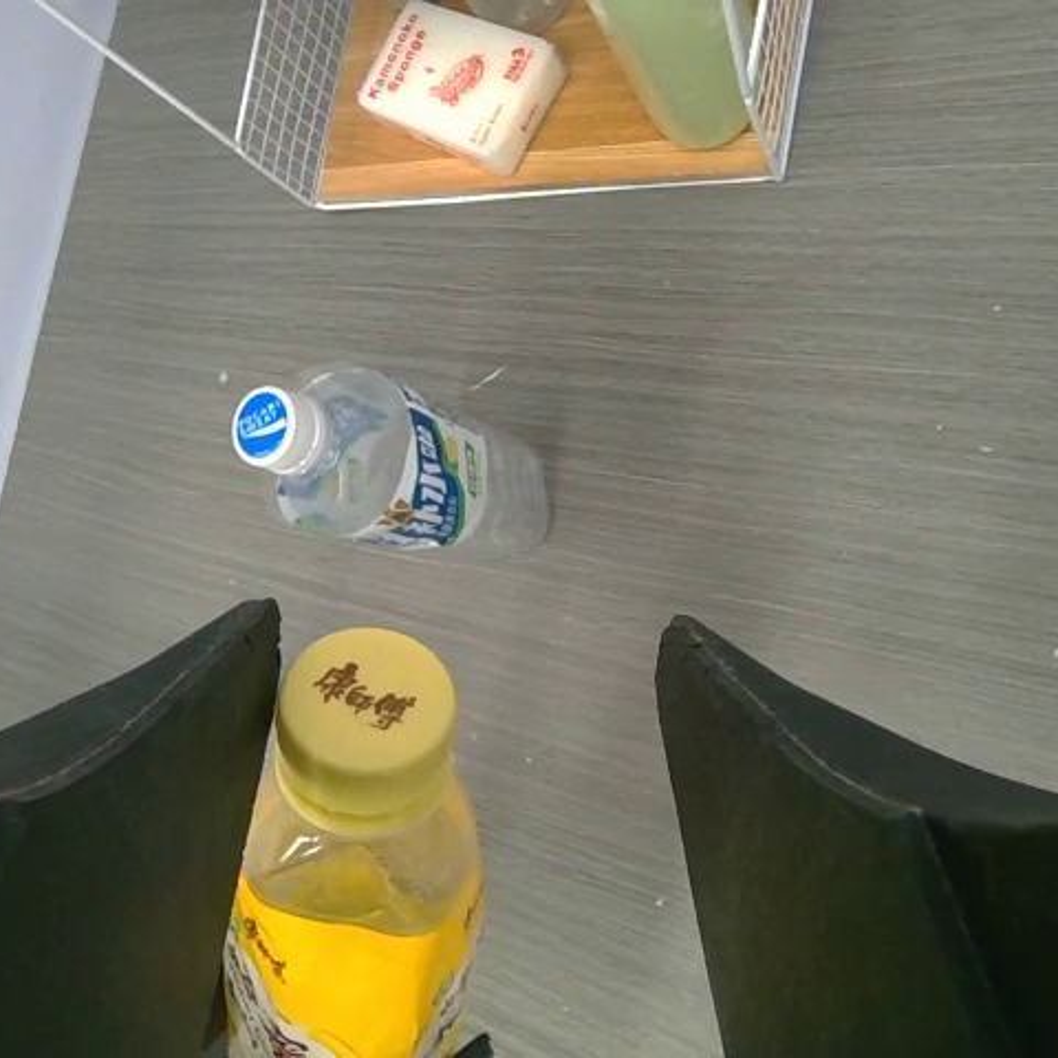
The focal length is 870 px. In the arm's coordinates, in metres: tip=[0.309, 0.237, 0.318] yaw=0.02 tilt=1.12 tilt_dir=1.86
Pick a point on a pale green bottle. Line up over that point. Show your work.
Pale green bottle: pixel (675, 67)
Going straight down, the gripper lands at: (776, 667)
Gap right in the image ~ -0.012 m
Gap up in the image ~ 0.259 m
Image right, in the arm's axes = (cos(yaw), sin(yaw)) = (cos(0.02), sin(0.02)) = (1.000, 0.020)
Image up, in the arm's axes = (-sin(yaw), cos(yaw)) = (-0.020, 1.000)
Move = gap right * image right + gap up * image up = -0.012 * (1.000, 0.020) + 0.259 * (-0.020, 1.000) = (-0.017, 0.259) m
Target = tip + move = (0.309, 0.237) + (-0.017, 0.259) = (0.292, 0.496) m
Distance to move = sqrt((-0.017)**2 + 0.259**2) = 0.260 m
Lined up already (within 0.02 m)? 0.260 >= 0.02, so no
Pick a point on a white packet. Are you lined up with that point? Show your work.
White packet: pixel (455, 84)
Going straight down, the gripper lands at: (776, 667)
Gap right in the image ~ -0.145 m
Gap up in the image ~ 0.321 m
Image right, in the arm's axes = (cos(yaw), sin(yaw)) = (cos(0.02), sin(0.02)) = (1.000, 0.020)
Image up, in the arm's axes = (-sin(yaw), cos(yaw)) = (-0.020, 1.000)
Move = gap right * image right + gap up * image up = -0.145 * (1.000, 0.020) + 0.321 * (-0.020, 1.000) = (-0.151, 0.318) m
Target = tip + move = (0.309, 0.237) + (-0.151, 0.318) = (0.158, 0.555) m
Distance to move = sqrt((-0.151)**2 + 0.318**2) = 0.352 m
Lined up (within 0.02 m)? 0.352 >= 0.02, so no
